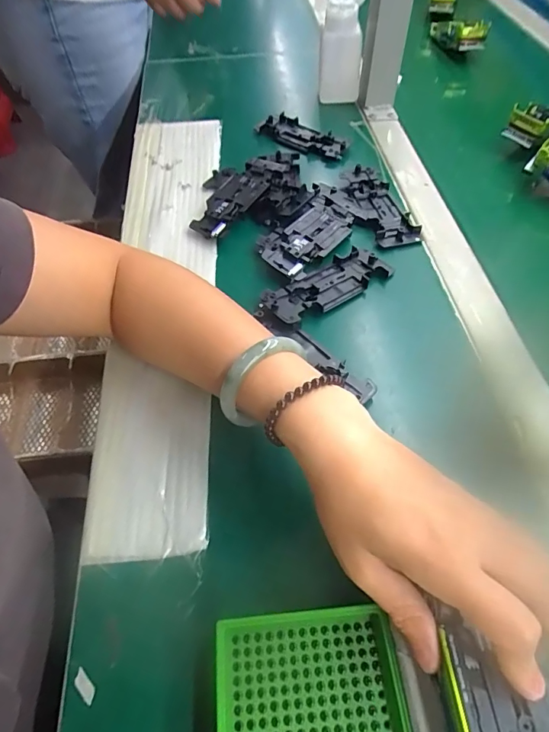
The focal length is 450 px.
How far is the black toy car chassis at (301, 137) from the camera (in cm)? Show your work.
Endpoints: (261, 122), (342, 158)
Physical size ≈ 11.0 cm
Size in pixels = sqrt((342 - 261)^2 + (158 - 122)^2) = 89 px
Distance from the camera = focal length * physical size / size in pixels = 450 * 11.0 / 89 = 55.6 cm
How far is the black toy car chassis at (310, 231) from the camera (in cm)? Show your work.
Endpoints: (338, 201), (273, 269)
Physical size ≈ 9.3 cm
Size in pixels = sqrt((338 - 273)^2 + (269 - 201)^2) = 94 px
Distance from the camera = focal length * physical size / size in pixels = 450 * 9.3 / 94 = 44.5 cm
